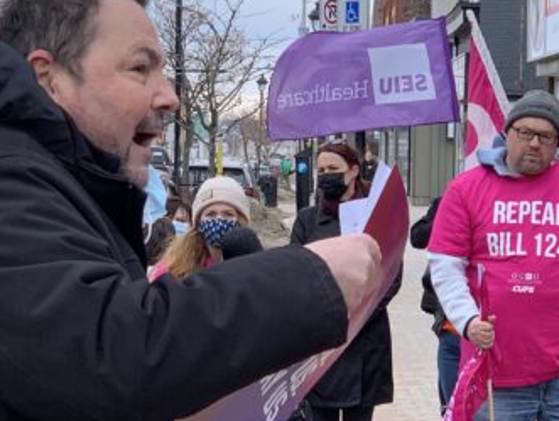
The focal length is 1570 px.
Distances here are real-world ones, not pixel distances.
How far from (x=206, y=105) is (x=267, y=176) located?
48.2 feet

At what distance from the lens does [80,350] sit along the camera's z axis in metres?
1.96

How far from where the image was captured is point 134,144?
2403 millimetres

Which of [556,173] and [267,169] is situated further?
[267,169]

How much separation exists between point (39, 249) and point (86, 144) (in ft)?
1.00

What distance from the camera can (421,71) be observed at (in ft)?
23.0

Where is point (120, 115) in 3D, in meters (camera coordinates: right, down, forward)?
(-0.24, -0.14, 2.33)

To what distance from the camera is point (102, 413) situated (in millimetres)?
1987

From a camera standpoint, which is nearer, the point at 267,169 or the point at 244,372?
the point at 244,372

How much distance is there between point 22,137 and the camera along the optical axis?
2.19 m

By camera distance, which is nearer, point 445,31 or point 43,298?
point 43,298

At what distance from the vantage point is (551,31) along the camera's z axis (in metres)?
25.3

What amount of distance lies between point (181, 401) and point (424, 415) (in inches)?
391

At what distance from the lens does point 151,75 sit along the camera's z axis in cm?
237

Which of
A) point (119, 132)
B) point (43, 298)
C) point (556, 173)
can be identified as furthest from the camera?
point (556, 173)

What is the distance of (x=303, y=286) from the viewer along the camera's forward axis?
82.2 inches

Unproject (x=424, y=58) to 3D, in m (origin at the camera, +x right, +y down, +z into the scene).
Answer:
(0.65, -0.68, 7.01)

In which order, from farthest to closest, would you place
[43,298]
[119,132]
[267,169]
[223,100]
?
[267,169], [223,100], [119,132], [43,298]

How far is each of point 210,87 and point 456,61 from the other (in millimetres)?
9516

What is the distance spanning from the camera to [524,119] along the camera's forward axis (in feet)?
20.7

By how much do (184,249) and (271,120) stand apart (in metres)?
1.56

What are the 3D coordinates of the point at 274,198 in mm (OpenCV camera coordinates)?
(-167, -381, 50462)

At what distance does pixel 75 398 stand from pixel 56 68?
1.88 feet
